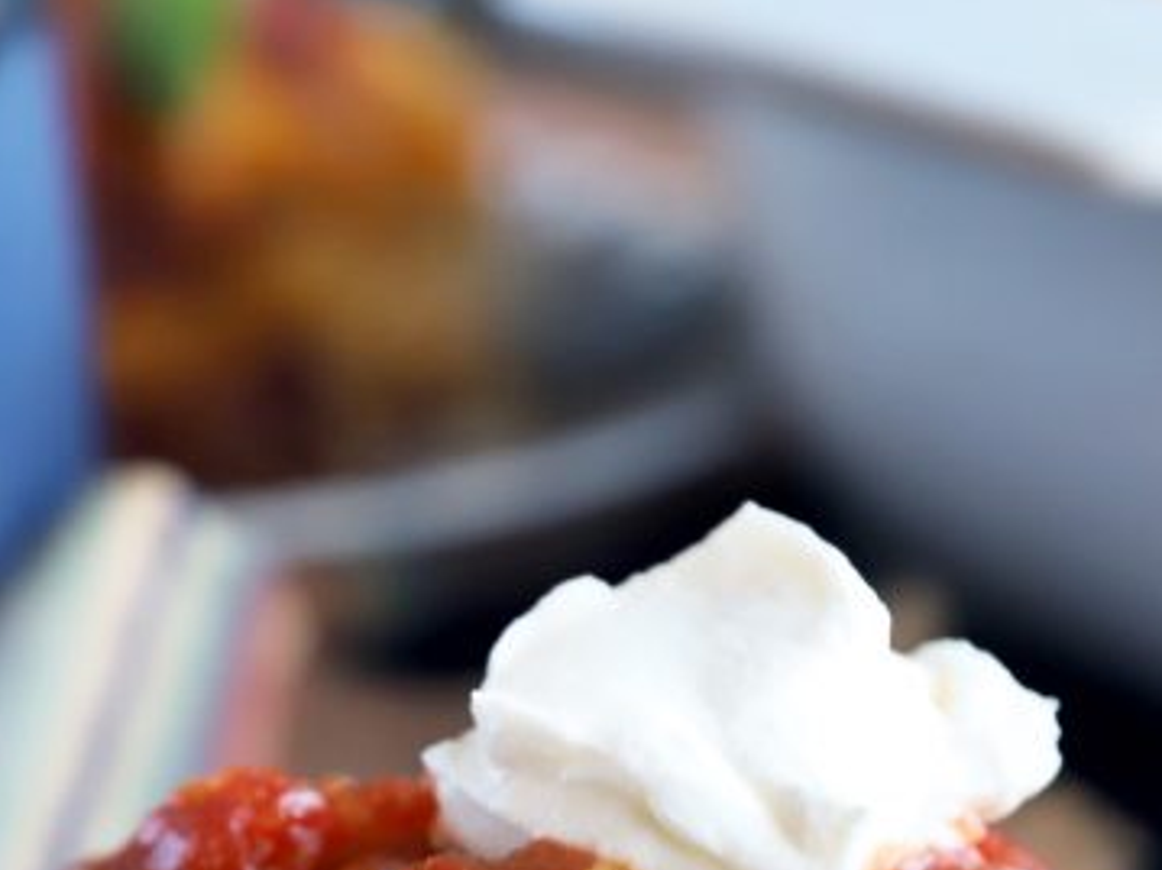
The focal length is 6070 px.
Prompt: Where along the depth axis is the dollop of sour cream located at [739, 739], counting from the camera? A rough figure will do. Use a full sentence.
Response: Along the camera's viewing axis, the dollop of sour cream located at [739, 739] is 30 cm out.

